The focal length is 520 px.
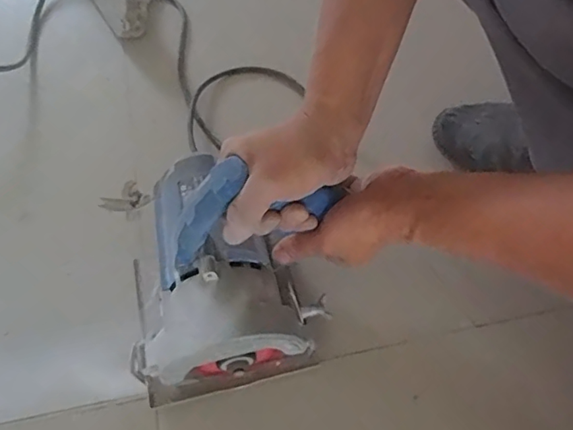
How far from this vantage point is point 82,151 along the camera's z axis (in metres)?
0.620

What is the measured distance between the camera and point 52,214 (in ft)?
1.878

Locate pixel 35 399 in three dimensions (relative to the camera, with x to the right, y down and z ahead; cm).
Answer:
(-23.3, 17.1, 47.1)

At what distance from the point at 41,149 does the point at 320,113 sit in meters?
0.407

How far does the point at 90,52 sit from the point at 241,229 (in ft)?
1.442

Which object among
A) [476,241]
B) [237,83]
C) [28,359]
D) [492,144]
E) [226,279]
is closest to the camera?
[476,241]

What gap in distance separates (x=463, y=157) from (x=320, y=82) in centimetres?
24.2

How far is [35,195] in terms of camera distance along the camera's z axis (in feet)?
1.937

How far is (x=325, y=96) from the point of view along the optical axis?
37.6 cm

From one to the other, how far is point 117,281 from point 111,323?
4.5cm

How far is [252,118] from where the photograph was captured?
0.624 m

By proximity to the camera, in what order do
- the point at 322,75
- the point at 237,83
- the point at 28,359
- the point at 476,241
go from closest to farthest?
the point at 476,241, the point at 322,75, the point at 28,359, the point at 237,83

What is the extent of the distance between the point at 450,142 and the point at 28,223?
471 mm

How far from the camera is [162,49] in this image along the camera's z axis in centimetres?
68.7

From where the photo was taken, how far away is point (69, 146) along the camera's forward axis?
2.051ft

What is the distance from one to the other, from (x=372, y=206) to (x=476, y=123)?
22.3 cm

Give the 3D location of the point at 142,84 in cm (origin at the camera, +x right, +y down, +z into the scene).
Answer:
(-18.4, -16.8, 65.8)

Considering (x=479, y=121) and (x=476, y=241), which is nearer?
(x=476, y=241)

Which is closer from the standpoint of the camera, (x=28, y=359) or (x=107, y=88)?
(x=28, y=359)

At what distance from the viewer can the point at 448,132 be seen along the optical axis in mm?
567

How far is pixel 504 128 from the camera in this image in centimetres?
54.4

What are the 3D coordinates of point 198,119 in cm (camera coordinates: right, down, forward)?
(-10.6, -11.6, 62.1)

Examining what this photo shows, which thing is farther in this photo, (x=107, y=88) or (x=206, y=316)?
(x=107, y=88)
